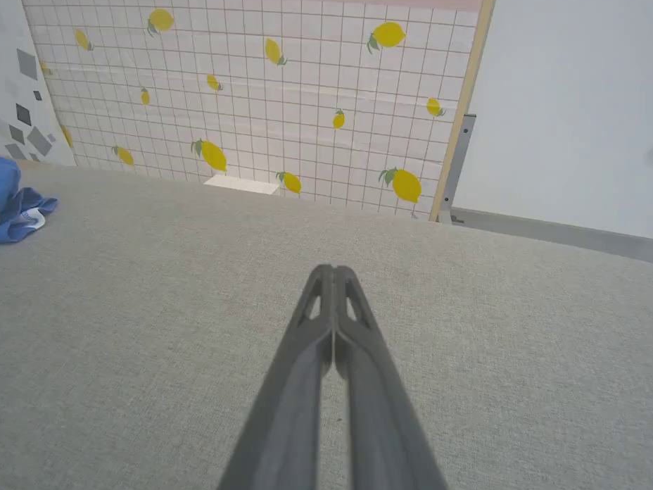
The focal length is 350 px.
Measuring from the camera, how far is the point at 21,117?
116.6 centimetres

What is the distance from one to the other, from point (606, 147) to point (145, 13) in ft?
4.24

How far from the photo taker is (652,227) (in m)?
1.03

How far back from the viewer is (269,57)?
34.03 inches

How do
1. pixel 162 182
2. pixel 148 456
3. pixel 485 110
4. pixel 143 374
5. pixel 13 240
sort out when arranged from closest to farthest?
pixel 148 456
pixel 143 374
pixel 13 240
pixel 162 182
pixel 485 110

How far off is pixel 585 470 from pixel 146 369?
302 millimetres

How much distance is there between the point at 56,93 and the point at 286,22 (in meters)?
0.82

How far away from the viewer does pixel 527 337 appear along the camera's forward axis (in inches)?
11.84

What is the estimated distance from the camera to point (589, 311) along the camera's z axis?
33.8 cm

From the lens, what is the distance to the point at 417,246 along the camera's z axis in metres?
0.41

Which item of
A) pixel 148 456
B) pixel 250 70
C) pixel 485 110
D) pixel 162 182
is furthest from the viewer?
pixel 485 110

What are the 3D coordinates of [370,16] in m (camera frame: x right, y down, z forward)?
(0.099, -0.510, 0.767)

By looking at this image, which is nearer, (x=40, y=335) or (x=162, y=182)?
(x=40, y=335)

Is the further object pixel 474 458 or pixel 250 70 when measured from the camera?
pixel 250 70

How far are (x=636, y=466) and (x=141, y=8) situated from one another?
1.21 metres

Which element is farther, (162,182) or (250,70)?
(250,70)

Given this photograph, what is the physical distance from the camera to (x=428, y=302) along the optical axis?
1.077 ft

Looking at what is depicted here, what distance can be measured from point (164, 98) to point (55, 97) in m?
0.42

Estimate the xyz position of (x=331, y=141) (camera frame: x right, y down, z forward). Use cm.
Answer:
(1.5, -27.9, 94.3)

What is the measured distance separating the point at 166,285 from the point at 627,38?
1142mm

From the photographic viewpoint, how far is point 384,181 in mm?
964

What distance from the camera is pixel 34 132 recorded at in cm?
118.5

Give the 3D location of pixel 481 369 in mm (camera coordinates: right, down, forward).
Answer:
(120, 96, 269)
